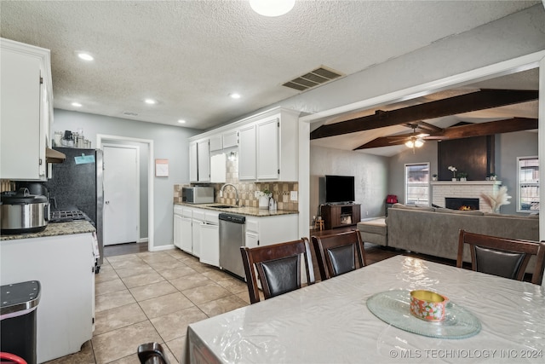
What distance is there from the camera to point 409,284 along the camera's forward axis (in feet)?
4.64

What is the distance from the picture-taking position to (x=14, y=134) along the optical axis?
74.2 inches

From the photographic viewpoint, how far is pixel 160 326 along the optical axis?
2.39 m

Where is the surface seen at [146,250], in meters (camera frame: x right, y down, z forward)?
(-2.49, 1.34, 5.20)

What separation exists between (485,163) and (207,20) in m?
9.20

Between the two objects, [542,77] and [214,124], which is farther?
[214,124]

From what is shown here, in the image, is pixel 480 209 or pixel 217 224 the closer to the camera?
pixel 217 224

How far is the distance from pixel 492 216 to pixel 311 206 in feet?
14.5

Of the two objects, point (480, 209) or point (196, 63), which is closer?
point (196, 63)

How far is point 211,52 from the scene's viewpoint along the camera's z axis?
2.43m

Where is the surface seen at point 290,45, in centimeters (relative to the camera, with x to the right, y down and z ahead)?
(16, -119, 231)

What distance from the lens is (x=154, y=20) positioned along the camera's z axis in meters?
1.96

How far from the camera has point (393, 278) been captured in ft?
4.91

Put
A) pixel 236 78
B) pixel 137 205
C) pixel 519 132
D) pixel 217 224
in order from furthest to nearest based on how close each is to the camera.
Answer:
pixel 519 132, pixel 137 205, pixel 217 224, pixel 236 78

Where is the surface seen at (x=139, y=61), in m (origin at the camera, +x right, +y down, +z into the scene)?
(-1.32, -1.19, 2.62)

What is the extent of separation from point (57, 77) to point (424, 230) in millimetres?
5681

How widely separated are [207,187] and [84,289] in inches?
126

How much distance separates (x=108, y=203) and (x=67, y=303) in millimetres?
4022

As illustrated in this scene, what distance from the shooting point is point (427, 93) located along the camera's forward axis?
7.68 feet

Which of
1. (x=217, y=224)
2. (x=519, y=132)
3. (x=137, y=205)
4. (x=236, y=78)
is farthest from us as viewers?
(x=519, y=132)

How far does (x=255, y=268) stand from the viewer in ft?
4.72

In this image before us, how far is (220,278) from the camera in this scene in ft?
11.9

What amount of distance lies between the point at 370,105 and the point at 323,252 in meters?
1.78
